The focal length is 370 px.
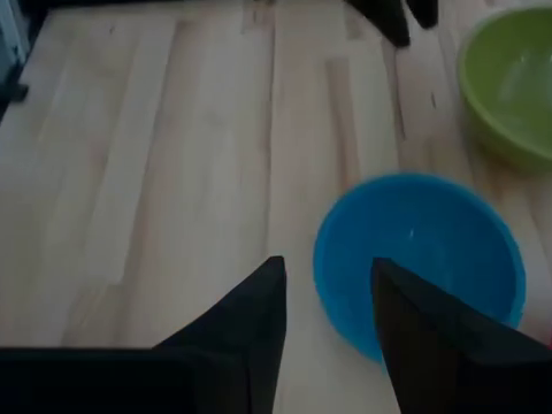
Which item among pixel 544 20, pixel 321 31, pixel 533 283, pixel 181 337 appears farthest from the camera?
pixel 321 31

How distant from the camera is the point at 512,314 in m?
0.251

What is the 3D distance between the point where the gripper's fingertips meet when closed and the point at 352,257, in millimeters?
219

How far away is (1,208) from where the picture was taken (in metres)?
0.409

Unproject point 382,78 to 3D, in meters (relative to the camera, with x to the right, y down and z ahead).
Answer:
(0.128, -0.154, 0.443)

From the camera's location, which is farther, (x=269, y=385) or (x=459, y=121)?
(x=459, y=121)

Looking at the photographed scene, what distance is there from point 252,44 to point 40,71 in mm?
281

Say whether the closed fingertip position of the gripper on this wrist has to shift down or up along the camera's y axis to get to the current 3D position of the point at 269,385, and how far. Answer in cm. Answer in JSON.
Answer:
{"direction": "down", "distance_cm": 2.0}

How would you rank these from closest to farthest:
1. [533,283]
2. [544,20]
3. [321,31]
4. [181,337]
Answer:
1. [181,337]
2. [533,283]
3. [544,20]
4. [321,31]

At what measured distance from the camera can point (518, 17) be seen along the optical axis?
368 mm

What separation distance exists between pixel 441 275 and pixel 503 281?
0.053m

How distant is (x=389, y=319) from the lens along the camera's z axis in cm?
8.9

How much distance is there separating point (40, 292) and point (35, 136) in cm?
19.8

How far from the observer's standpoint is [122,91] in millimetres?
472

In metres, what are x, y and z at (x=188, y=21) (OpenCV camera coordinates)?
(-0.121, -0.257, 0.521)

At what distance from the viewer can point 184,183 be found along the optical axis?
0.401 meters

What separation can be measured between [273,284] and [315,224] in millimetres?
282

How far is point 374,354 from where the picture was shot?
0.815 ft

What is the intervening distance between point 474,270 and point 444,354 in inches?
10.42

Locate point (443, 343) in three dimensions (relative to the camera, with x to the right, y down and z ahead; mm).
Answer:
(29, 24, 63)

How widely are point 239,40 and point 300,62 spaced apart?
0.301 ft

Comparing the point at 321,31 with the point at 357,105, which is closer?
the point at 357,105

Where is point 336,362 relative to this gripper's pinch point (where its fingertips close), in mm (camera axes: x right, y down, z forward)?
(35, 109, 196)

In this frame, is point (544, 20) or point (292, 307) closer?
point (292, 307)

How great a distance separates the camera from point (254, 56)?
0.479m

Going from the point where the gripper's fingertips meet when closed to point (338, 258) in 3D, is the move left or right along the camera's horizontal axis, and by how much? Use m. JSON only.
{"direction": "right", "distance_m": 0.037}

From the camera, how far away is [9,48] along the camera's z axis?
511mm
